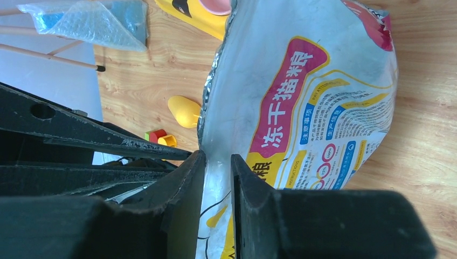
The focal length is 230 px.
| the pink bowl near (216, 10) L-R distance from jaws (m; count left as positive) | +0.011 |
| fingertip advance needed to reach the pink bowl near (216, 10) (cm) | 30.9 |
